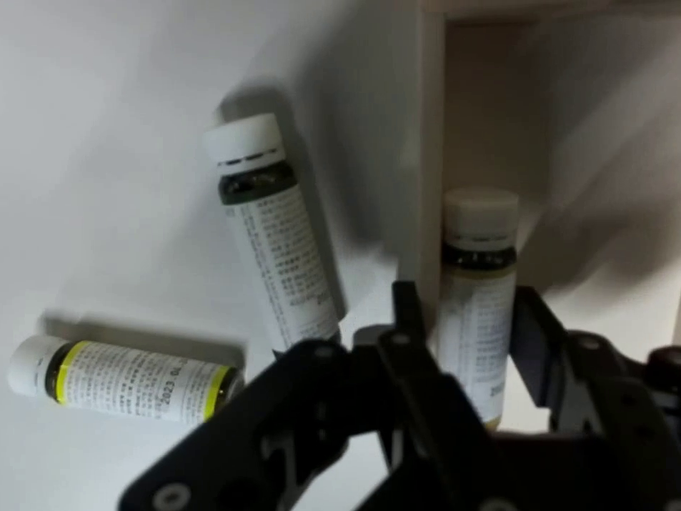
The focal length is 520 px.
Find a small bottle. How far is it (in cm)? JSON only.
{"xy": [103, 377], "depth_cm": 18.0}
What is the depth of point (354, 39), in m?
0.154
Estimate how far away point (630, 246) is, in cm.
16.6
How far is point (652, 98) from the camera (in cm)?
15.1
